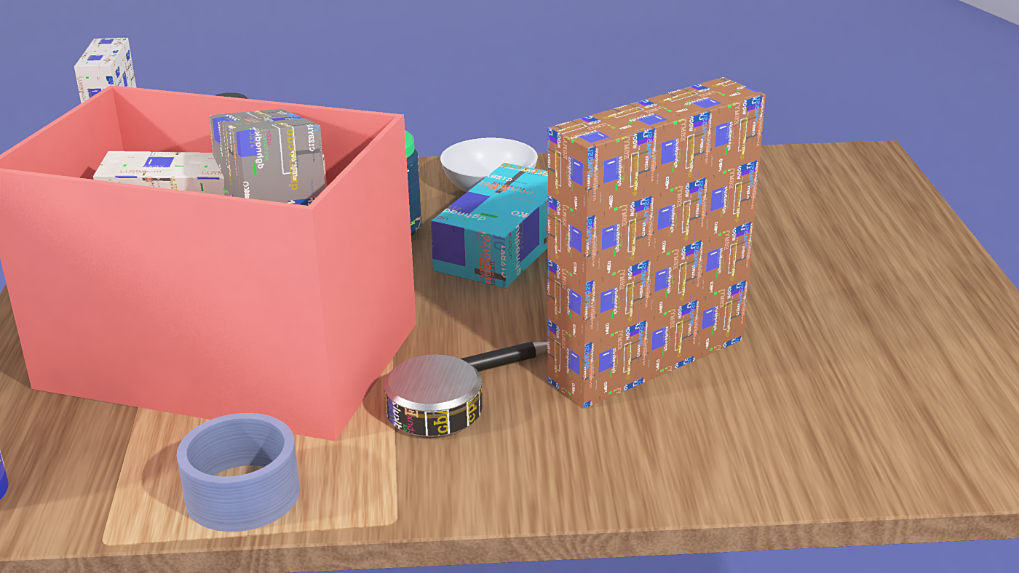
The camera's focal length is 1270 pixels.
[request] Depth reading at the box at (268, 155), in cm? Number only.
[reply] 103.9
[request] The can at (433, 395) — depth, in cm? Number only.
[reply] 107.9
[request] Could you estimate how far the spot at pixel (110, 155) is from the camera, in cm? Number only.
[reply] 114.4
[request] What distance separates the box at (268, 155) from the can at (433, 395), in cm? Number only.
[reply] 24.3
